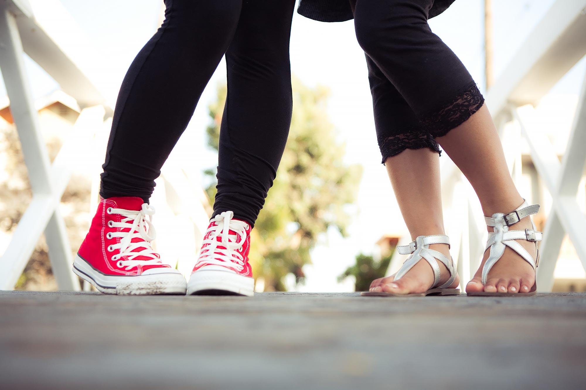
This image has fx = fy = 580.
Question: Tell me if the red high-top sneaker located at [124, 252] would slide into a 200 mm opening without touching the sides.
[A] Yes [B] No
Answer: A

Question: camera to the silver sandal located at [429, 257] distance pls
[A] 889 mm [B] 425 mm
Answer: A

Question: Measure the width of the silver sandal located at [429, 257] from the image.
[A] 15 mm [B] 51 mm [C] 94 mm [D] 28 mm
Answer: C

